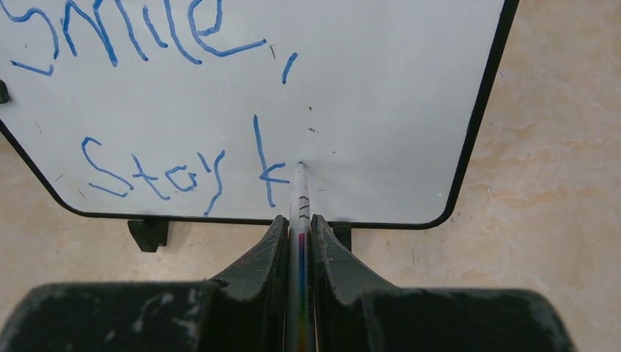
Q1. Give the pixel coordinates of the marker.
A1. <301, 192>

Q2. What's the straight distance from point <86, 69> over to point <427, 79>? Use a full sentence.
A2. Taking depth into account, point <86, 69> and point <427, 79> are 19.0 cm apart.

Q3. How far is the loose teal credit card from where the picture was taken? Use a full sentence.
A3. I can't spot any loose teal credit card.

